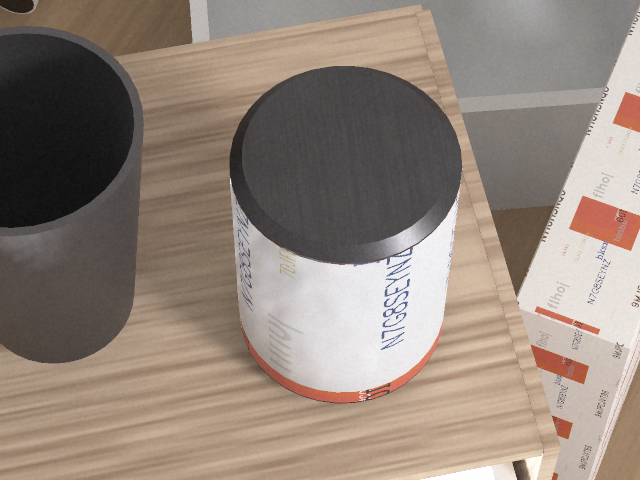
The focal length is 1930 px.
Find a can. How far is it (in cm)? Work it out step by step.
Pixel: (343, 230)
Edge pixels: (234, 235), (453, 235)
Span in the image = 453 - 234 = 219 px
Physical span ≈ 7.1 cm
Distance = focal length · physical span / span in the image = 1930 · 7.1 / 219 = 62.6 cm
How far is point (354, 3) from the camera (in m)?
1.358
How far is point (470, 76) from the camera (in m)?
1.328
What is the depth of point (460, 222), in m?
0.725
